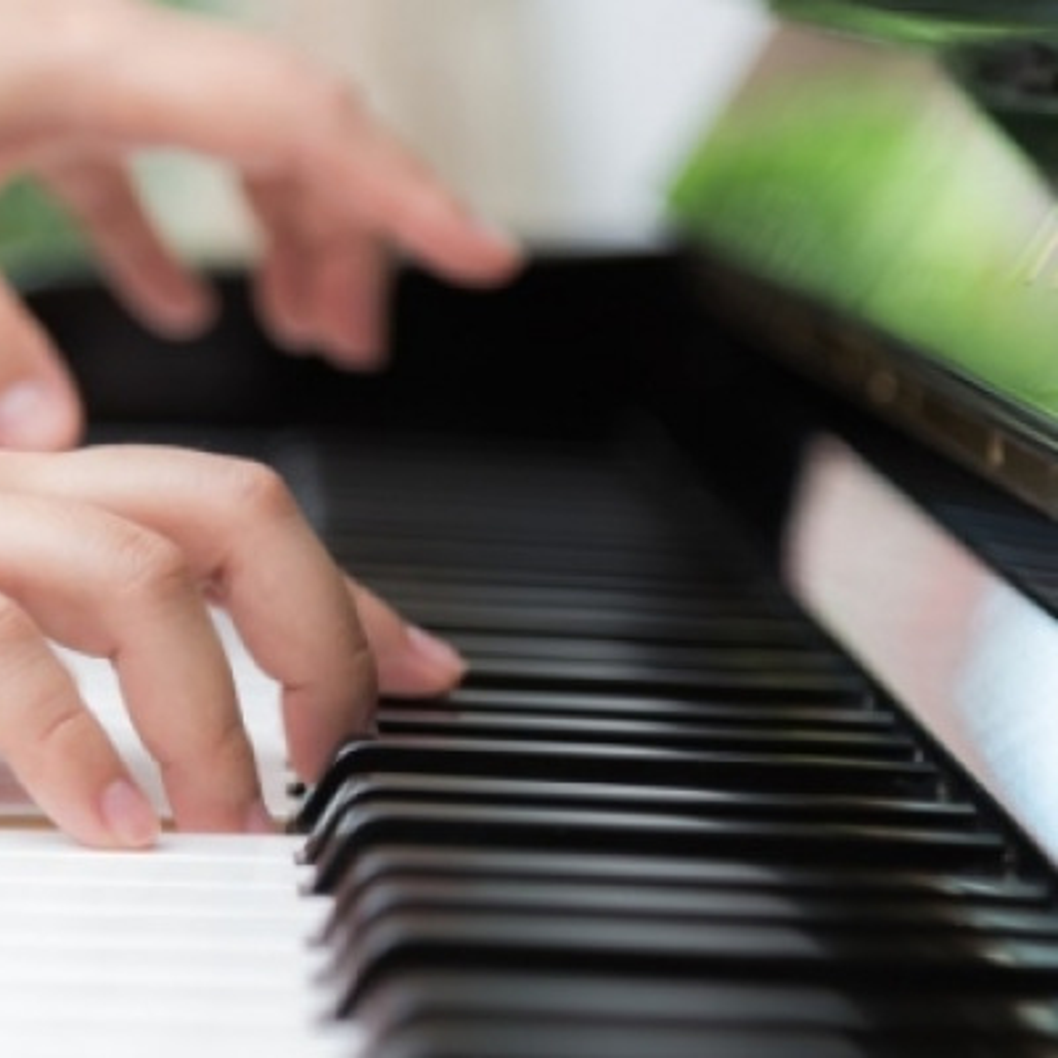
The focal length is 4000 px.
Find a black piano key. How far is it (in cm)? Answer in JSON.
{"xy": [691, 874], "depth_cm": 52.6}
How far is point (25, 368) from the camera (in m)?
0.742
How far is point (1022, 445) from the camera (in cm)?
57.6
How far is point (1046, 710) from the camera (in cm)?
55.8
